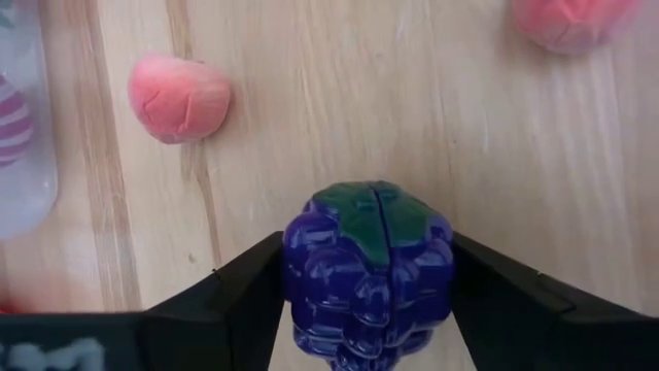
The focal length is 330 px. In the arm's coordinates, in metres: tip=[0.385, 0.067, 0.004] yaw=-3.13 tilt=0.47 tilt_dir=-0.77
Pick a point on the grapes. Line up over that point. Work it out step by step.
Grapes: at (368, 269)
Going straight down, the gripper lands at: (363, 244)
Error right in the picture ≈ 0.008 m
Error up in the picture ≈ 0.000 m
Picture right, in the arm's axes = (cos(yaw), sin(yaw)) = (cos(-3.13), sin(-3.13)) = (-1.000, -0.012)
Picture up, in the arm's axes = (-sin(yaw), cos(yaw)) = (0.012, -1.000)
Move = error right × picture right + error up × picture up = 0.008 × (-1.000, -0.012) + 0.000 × (0.012, -1.000) = (-0.008, 0.000) m
New position = tip + move = (0.385, 0.067) + (-0.008, 0.000) = (0.377, 0.067) m
Distance to move = √((-0.008)² + 0.000²) = 0.008 m
Lined up before moving (within 0.02 m)? 0.008 < 0.02, so yes
